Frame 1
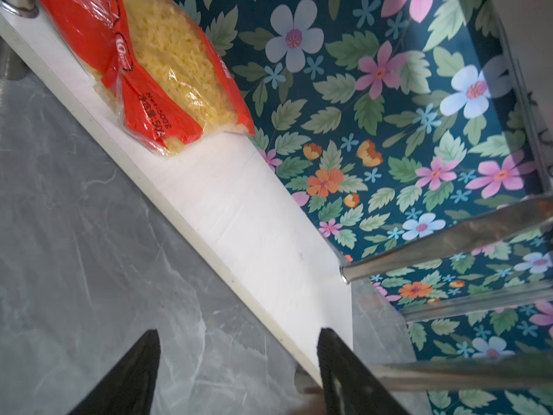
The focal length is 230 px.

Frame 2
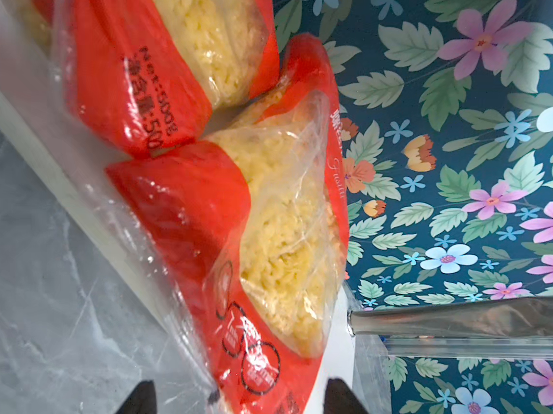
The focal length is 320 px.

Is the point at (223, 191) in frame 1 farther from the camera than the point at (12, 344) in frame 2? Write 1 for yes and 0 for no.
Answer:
1
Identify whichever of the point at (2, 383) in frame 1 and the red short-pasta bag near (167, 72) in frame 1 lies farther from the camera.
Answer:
the red short-pasta bag near (167, 72) in frame 1
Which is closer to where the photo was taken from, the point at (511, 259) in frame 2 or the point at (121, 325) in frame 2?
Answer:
the point at (121, 325) in frame 2
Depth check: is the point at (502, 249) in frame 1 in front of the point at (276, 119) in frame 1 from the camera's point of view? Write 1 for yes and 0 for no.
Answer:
0
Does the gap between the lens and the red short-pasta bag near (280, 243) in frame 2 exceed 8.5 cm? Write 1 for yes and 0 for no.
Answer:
1
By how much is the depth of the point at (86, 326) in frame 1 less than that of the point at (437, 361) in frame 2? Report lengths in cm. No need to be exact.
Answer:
70 cm
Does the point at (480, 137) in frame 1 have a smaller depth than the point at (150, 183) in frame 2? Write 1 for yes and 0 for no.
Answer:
0
